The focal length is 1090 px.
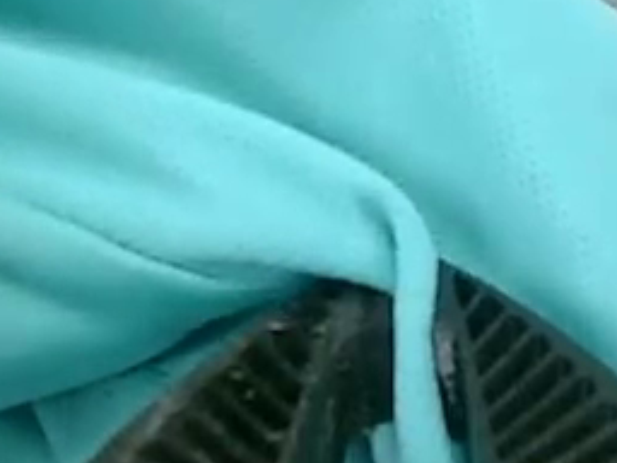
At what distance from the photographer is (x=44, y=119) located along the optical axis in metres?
0.138

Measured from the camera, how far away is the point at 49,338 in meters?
0.134

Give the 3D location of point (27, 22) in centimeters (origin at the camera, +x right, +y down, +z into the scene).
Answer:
(-3.6, -2.7, 14.4)

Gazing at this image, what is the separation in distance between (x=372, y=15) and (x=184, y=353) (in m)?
0.050

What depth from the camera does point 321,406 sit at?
0.119 meters

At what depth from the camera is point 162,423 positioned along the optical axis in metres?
0.110

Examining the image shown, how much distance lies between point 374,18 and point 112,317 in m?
0.051

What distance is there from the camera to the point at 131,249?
0.135m

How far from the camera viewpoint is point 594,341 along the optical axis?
0.440 feet

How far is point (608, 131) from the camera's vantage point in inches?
5.64

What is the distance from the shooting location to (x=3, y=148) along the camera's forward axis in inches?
5.42

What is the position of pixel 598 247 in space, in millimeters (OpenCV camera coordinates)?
(37, 2, 137)

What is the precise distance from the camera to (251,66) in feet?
0.470

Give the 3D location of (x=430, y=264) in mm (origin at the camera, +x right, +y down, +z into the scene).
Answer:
(15, 4, 136)

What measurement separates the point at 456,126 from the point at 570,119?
16 millimetres

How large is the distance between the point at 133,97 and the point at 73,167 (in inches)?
0.44

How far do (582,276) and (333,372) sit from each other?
0.035 metres

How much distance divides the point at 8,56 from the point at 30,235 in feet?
0.077
